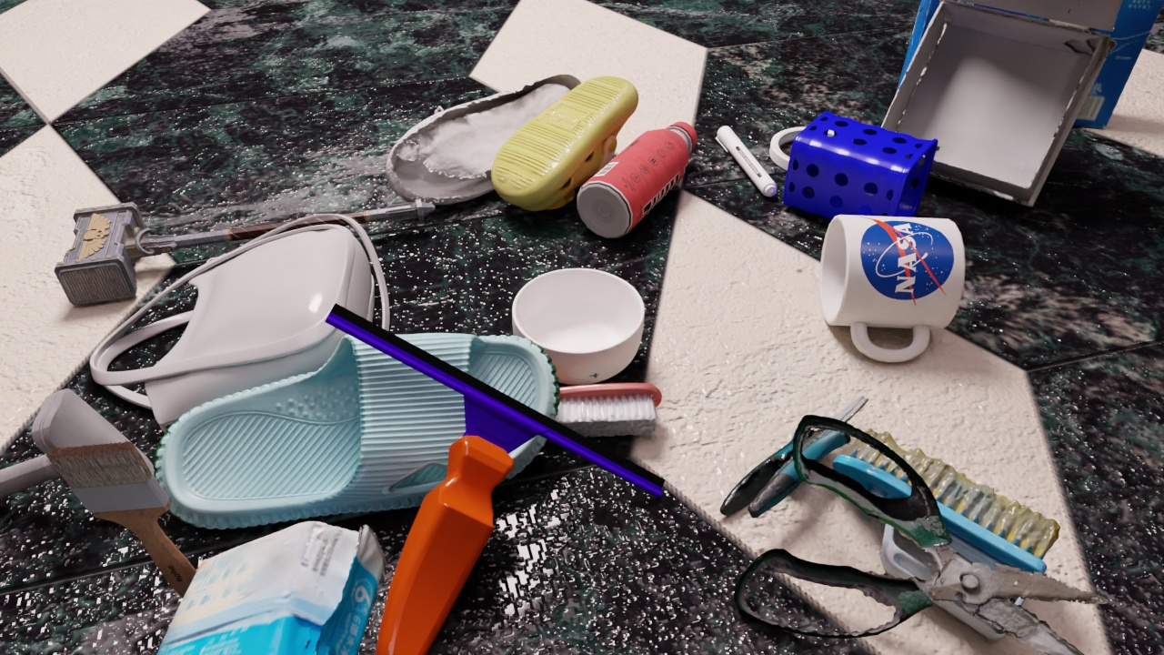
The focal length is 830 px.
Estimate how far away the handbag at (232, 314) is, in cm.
67.1
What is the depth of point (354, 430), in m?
0.520
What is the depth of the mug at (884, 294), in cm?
68.6
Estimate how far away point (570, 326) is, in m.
0.635
